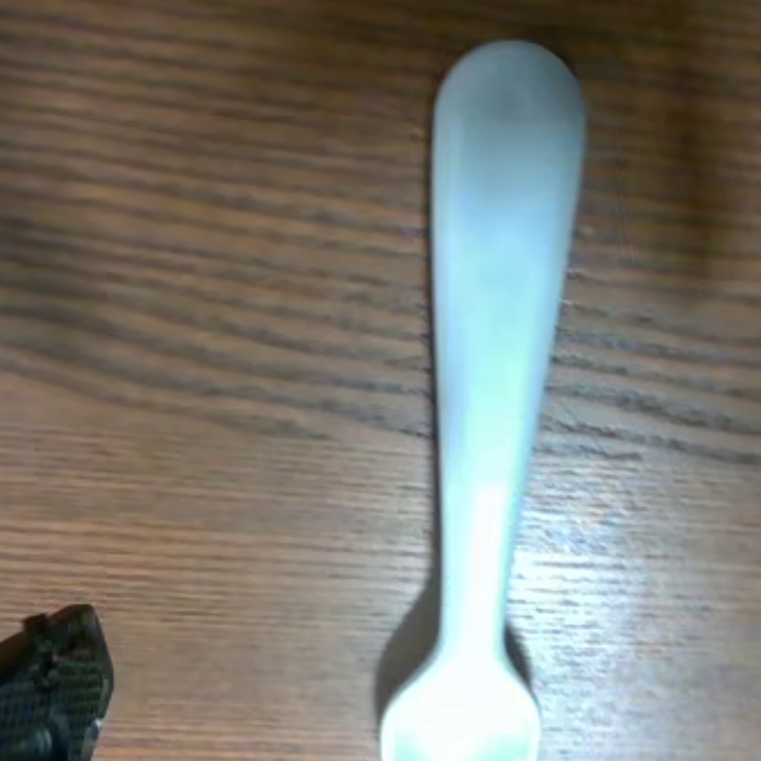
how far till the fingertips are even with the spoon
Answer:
3.3 centimetres
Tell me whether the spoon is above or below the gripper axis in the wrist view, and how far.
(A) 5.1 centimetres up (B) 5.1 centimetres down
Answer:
B
